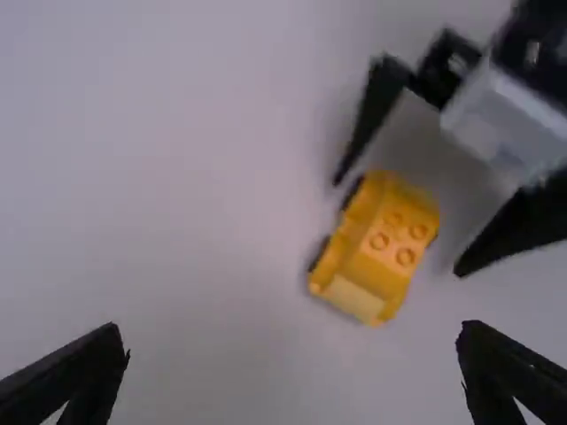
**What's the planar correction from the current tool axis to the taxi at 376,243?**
2.1 inches right; 1.5 inches down

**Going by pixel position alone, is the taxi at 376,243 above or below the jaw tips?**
above

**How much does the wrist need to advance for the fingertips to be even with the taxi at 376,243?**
4.6 inches

